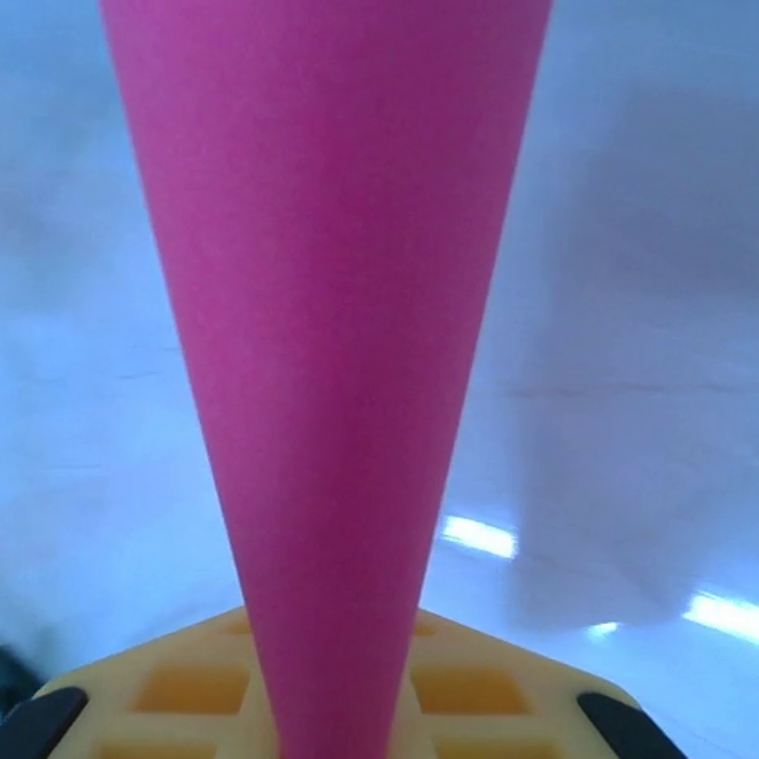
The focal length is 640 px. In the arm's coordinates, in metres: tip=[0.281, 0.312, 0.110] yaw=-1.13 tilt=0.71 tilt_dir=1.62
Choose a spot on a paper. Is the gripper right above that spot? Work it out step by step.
Paper: at (331, 323)
Going straight down, the gripper lands at: (564, 454)
Gap right in the picture ≈ 0.024 m (measured parallel to the ground, though from here the point appears left of the landing spot)
Gap up in the picture ≈ 0.048 m
Picture right, in the arm's axes = (cos(yaw), sin(yaw)) = (cos(-1.13), sin(-1.13)) = (0.427, -0.904)
Picture up, in the arm's axes = (-sin(yaw), cos(yaw)) = (0.904, 0.427)
Move = gap right * picture right + gap up * picture up = 0.024 * (0.427, -0.904) + 0.048 * (0.904, 0.427) = (0.054, -0.001) m
New position = tip + move = (0.281, 0.312) + (0.054, -0.001) = (0.335, 0.311) m
Distance to move = sqrt(0.054^2 + (-0.001)^2) = 0.054 m
Lined up (within 0.02 m)? 0.054 >= 0.02, so no
